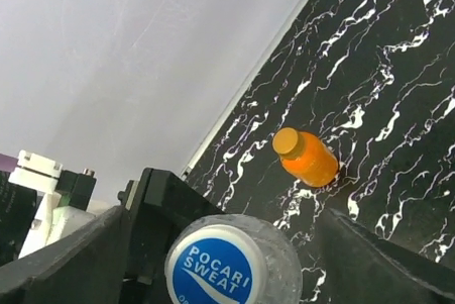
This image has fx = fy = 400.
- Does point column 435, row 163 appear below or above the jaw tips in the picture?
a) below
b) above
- b)
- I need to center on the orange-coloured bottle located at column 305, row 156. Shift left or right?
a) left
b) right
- b)
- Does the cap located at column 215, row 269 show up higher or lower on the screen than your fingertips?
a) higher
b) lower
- b)
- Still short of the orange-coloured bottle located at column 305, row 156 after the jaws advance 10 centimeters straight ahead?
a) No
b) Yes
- b)
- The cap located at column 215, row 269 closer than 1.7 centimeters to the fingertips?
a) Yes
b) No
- b)
